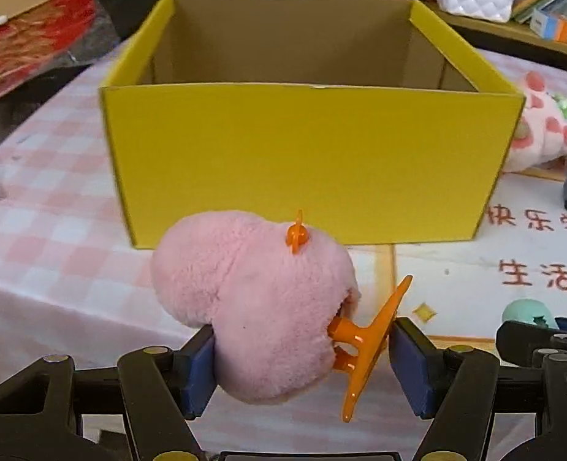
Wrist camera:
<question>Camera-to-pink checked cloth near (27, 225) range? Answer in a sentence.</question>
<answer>From the lens, the pink checked cloth near (27, 225) is about 11.9 inches away.</answer>
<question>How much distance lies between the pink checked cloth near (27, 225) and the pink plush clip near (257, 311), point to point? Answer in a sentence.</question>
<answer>The segment joining the pink checked cloth near (27, 225) and the pink plush clip near (257, 311) has a length of 10.1 inches.</answer>
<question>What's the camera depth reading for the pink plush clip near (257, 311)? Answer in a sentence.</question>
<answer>Along the camera's viewing axis, the pink plush clip near (257, 311) is 5.0 inches out.</answer>
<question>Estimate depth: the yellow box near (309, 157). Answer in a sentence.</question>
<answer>The z-distance from the camera to the yellow box near (309, 157) is 10.1 inches.</answer>
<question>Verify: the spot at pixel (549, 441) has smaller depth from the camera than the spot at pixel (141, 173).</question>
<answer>yes</answer>
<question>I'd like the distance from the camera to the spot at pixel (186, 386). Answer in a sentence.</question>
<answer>The estimated depth of the spot at pixel (186, 386) from the camera is 4.0 inches.</answer>
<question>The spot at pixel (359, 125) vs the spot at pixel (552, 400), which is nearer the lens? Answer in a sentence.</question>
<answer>Out of the spot at pixel (359, 125) and the spot at pixel (552, 400), closest to the camera is the spot at pixel (552, 400).</answer>
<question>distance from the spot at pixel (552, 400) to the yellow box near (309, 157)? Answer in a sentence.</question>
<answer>The estimated distance from the yellow box near (309, 157) to the spot at pixel (552, 400) is 8.0 inches.</answer>
